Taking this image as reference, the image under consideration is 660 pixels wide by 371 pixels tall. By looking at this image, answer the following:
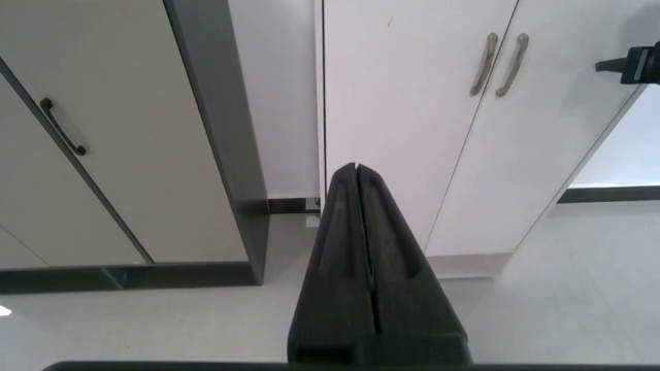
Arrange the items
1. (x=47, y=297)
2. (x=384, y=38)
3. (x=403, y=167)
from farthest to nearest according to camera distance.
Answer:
(x=47, y=297) → (x=403, y=167) → (x=384, y=38)

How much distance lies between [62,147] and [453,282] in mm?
973

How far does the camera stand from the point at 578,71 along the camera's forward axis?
49.2cm

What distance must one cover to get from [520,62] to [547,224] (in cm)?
82.8

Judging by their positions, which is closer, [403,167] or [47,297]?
[403,167]

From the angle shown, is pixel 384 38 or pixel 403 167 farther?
pixel 403 167

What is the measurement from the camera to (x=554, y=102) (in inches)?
20.98

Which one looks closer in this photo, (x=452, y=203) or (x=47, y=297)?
(x=452, y=203)

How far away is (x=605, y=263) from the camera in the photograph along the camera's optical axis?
101.8cm

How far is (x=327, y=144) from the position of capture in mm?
571

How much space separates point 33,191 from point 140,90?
1.191 feet

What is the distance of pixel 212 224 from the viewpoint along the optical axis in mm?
729

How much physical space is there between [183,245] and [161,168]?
0.858 feet

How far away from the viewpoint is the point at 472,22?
429mm

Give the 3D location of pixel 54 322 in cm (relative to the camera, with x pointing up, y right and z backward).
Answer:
(-35.5, -74.0, -91.1)

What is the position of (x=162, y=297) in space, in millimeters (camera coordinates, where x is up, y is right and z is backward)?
(-301, -467, -951)

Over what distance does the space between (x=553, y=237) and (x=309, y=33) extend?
0.97 m

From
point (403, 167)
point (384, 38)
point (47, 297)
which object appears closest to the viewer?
point (384, 38)

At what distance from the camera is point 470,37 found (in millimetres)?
445

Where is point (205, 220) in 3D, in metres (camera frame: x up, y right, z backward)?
(-0.062, -0.258, -0.715)

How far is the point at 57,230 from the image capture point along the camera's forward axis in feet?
2.40

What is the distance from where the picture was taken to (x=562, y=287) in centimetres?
97.2

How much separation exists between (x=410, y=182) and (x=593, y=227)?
0.84 metres
